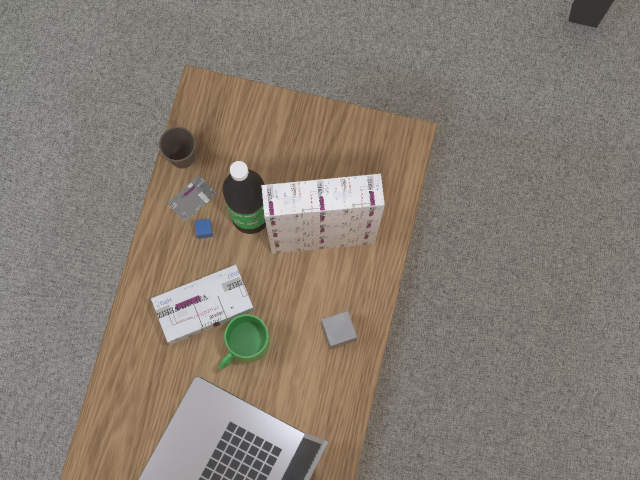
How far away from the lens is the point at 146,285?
6.127 feet

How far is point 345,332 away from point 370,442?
2.604 feet

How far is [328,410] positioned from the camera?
5.949 feet

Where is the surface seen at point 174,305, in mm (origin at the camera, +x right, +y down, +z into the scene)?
(-276, 124, 1817)

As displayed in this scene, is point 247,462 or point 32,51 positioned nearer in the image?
point 247,462

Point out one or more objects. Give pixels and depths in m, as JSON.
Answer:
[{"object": "box", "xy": [202, 304], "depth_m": 1.818}, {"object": "mug", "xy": [245, 340], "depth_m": 1.839}]

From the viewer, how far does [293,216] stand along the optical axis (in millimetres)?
1621

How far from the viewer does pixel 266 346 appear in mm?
1780

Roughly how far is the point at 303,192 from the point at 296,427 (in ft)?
1.56

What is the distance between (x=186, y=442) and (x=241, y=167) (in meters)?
0.54

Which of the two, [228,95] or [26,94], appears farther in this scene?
[26,94]

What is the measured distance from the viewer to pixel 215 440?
1788 millimetres

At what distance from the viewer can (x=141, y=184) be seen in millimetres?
2659

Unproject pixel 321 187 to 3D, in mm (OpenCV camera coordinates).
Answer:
(3, -89, 1615)

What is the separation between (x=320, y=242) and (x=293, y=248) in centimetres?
6.0

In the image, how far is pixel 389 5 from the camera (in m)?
2.79

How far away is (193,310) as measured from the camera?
181.5 cm
